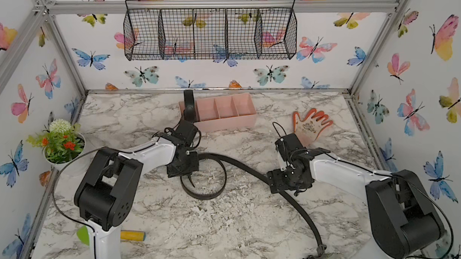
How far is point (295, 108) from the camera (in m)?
1.182
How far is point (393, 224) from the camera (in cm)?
46.2
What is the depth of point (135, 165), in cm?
53.3
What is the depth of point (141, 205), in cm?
91.8
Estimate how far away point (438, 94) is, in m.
0.810
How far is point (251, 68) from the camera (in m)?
1.213
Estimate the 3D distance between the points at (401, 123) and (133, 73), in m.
1.023
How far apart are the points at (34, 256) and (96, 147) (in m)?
0.384
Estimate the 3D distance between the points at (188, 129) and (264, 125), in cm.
41.2
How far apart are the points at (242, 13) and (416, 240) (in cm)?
76.9
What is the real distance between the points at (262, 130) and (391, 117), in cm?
47.0
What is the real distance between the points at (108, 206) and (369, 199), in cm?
45.8
